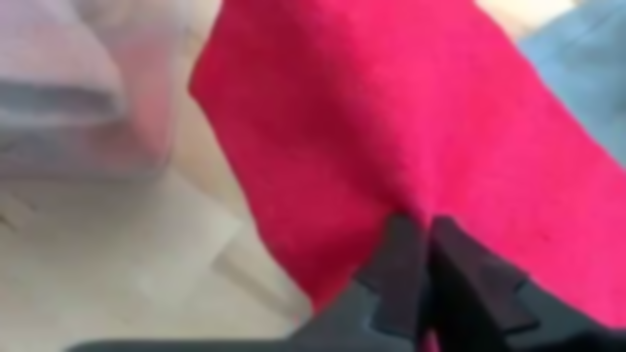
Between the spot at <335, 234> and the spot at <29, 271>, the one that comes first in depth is the spot at <335, 234>.
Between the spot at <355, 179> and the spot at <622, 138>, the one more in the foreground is the spot at <355, 179>.
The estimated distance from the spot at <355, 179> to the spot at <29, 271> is 15.5 centimetres.
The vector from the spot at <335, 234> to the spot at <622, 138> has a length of 15.4 centimetres.
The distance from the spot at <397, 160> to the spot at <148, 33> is 16.4 centimetres.
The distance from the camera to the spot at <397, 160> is 10.8 centimetres.
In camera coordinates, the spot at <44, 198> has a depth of 21.5 centimetres.
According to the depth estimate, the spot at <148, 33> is 22.9 centimetres from the camera.
